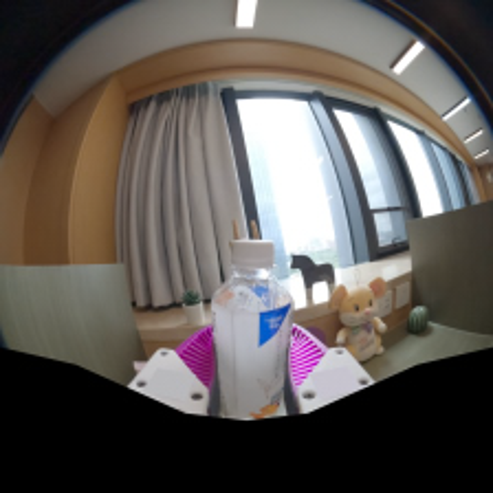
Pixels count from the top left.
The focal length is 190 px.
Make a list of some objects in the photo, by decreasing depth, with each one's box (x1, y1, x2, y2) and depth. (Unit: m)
gray curtain: [117, 84, 246, 306]; 0.793 m
black horse figurine: [291, 255, 335, 297]; 0.581 m
small potted plant: [183, 291, 205, 326]; 0.494 m
plush mouse toy: [328, 277, 387, 361]; 0.422 m

